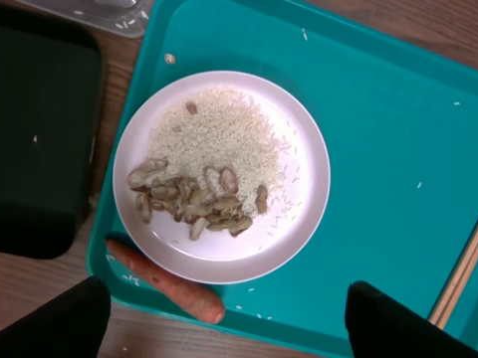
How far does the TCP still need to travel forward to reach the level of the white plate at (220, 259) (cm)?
Roughly 17.4 cm
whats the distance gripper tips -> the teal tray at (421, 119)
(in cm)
Roughly 29.0 cm
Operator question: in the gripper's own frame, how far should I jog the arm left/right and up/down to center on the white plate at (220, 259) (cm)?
Left 0.7 cm, down 13.1 cm
